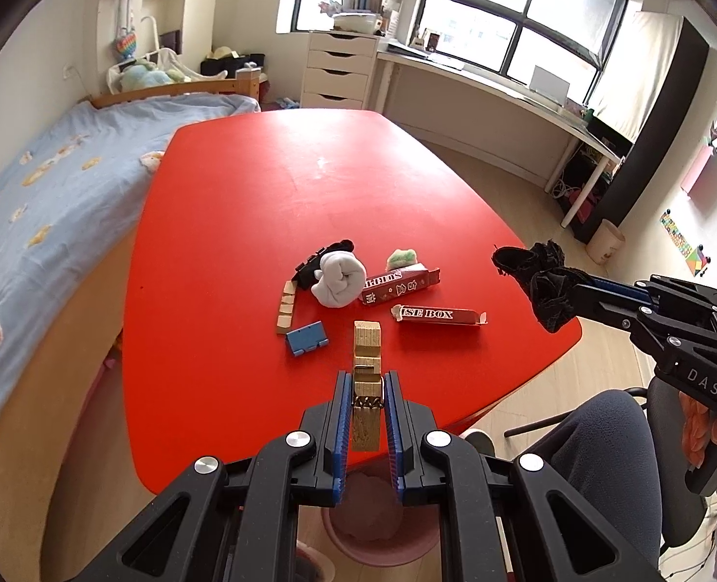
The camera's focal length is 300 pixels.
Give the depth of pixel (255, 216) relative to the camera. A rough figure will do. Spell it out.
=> thirty-five centimetres
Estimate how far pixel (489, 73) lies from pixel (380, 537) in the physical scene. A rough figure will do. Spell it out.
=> two hundred twenty-seven centimetres
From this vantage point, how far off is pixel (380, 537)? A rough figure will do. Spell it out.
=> forty-five centimetres
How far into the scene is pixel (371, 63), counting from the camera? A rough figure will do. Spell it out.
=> one hundred twelve centimetres
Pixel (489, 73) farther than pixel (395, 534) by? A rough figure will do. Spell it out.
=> ninety-six centimetres
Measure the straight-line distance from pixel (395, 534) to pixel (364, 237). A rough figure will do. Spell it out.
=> fifty-six centimetres
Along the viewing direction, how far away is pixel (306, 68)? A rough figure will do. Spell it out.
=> one hundred nineteen centimetres
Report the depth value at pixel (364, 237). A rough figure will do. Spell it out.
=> thirty-five centimetres
